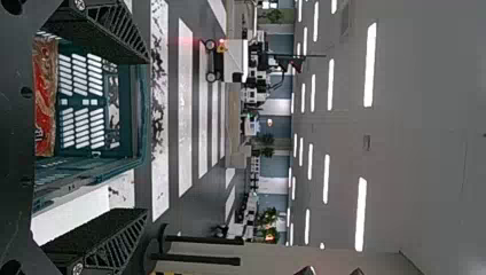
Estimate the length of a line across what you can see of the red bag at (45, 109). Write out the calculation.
Physical size: about 16.9 cm
Endpoints: (45, 37), (45, 156)
Apparent size = 156 - 37 = 119 px
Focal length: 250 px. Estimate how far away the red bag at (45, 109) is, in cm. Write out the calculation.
Depth = focal length * physical size / apparent size = 250 * 16.9 / 119 = 35.5 cm
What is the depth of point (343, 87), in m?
5.26
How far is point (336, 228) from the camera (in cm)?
538.6
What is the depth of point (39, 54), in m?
0.33
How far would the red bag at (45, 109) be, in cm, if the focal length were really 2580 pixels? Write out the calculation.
Depth = focal length * physical size / apparent size = 2580 * 16.9 / 119 = 366.4 cm
